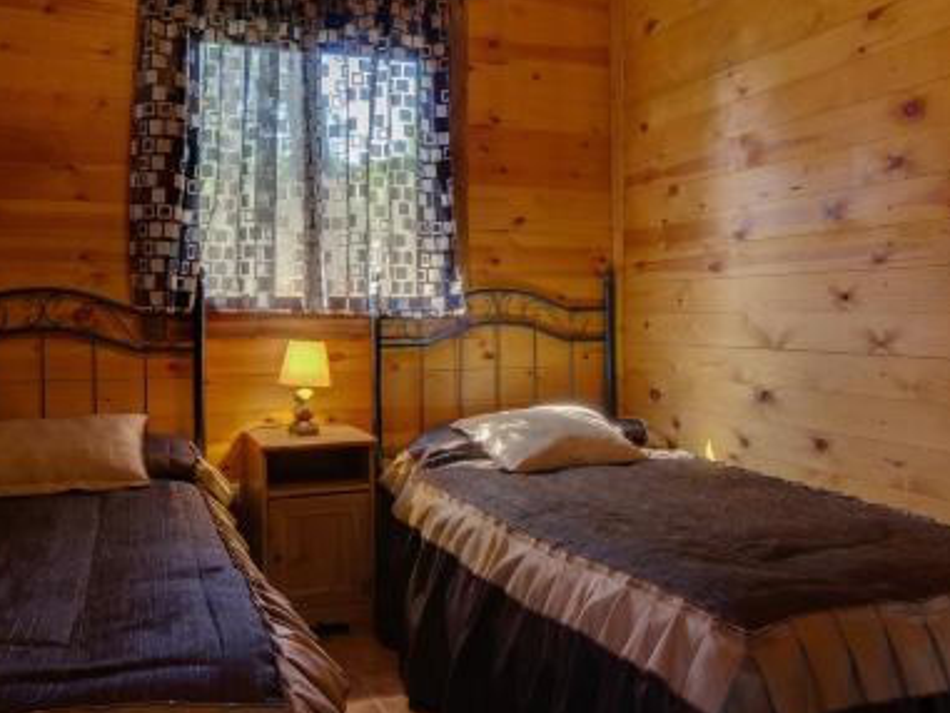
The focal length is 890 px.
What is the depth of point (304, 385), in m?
3.168
